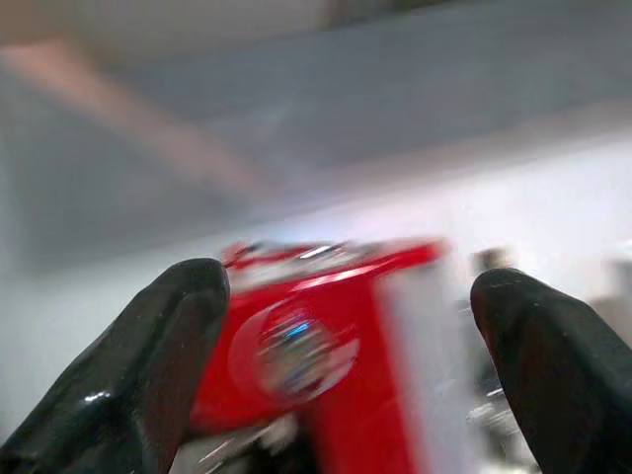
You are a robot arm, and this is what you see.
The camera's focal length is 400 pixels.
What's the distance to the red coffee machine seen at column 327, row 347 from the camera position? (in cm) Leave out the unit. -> 28.2
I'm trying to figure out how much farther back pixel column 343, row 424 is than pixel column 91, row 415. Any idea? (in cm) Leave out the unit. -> 23.3
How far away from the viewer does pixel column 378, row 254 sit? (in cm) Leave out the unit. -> 31.1
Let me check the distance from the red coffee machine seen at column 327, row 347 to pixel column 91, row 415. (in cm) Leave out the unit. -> 23.7
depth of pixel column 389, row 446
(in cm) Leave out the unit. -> 29.0
